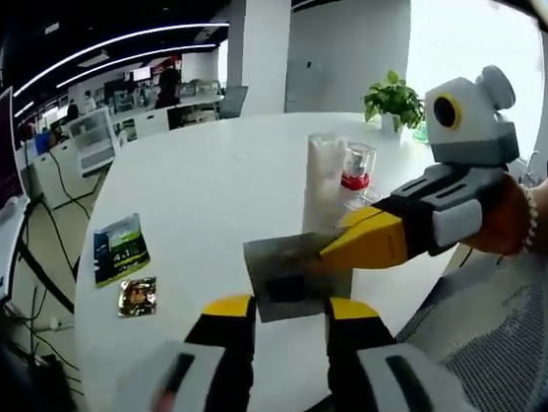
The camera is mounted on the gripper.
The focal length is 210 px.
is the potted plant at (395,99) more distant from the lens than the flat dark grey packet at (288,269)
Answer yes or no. yes
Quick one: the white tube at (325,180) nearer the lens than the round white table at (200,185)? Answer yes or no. yes
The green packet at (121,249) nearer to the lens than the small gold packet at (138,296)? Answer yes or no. no
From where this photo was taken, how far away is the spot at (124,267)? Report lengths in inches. The camera is 10.4 in from the spot at (124,267).
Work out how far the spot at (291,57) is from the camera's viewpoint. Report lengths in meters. Looks like 3.275 m.
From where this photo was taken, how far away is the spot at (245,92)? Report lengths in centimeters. It's 192.6 cm away.
